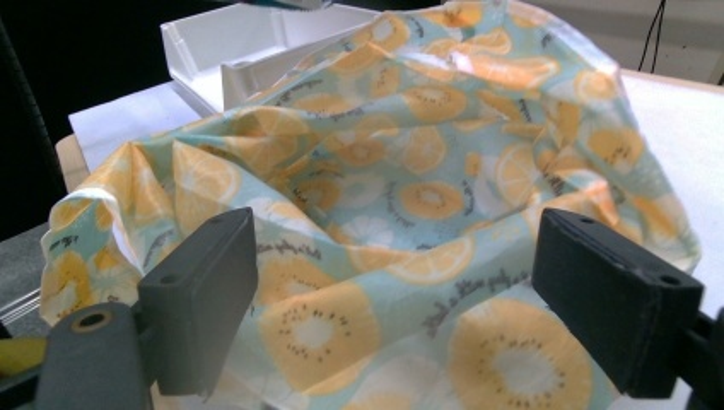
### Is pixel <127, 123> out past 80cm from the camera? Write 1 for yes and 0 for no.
0

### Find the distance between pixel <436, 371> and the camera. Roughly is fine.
~4in

